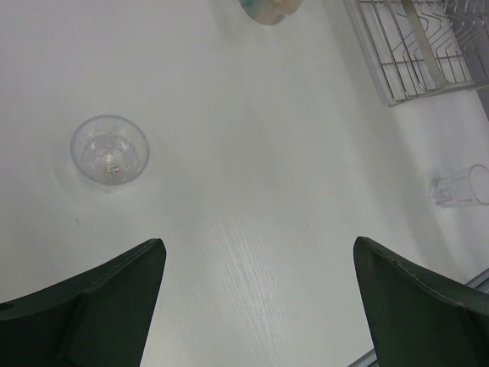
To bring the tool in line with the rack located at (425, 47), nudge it right.
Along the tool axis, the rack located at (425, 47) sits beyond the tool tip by 359 mm.
